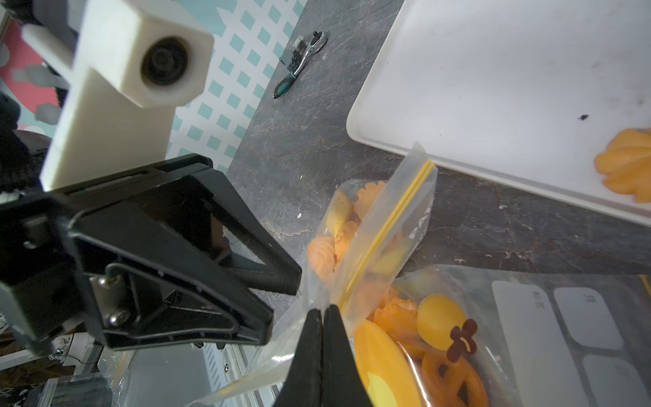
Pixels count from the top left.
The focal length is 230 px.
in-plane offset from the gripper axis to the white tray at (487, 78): Right 148 millimetres, then up 85 millimetres.
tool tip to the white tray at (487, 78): 237 millimetres.
